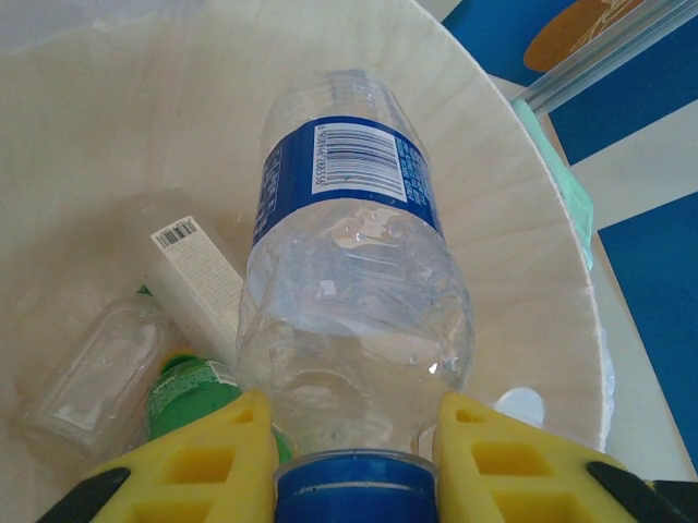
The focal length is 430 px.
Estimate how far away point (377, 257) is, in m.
0.100
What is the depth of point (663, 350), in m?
0.588
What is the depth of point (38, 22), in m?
0.136
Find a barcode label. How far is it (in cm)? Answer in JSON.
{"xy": [354, 155], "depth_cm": 11.6}
